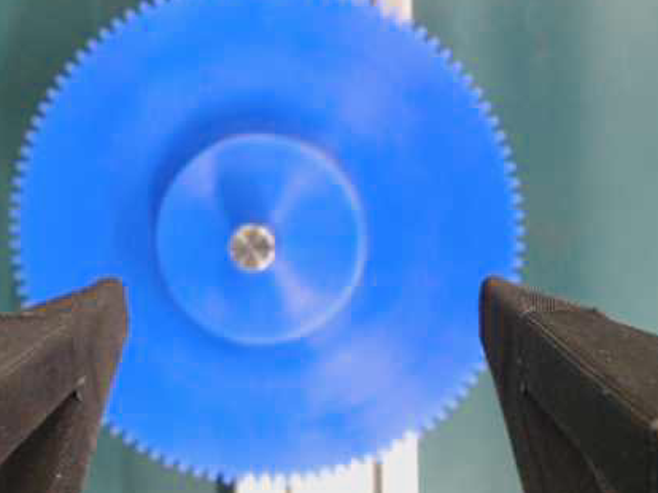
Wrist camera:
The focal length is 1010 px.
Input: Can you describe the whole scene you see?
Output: A large blue toothed gear with a smooth raised hub and a metal shaft end at its center fills most of the view. Dark gripper fingers reach in from the lower left and lower right. Behind the gear are a white piece and a teal-green surface.
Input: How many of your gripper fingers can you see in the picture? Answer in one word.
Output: Two
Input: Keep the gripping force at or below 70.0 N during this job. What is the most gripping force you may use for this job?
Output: You may use at most 70.0 N of gripping force.
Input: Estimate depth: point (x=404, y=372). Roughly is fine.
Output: 0.30 m
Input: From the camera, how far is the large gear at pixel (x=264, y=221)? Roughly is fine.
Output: 0.28 m
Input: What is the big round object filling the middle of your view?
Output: A blue gear
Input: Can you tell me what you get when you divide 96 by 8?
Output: It's 12
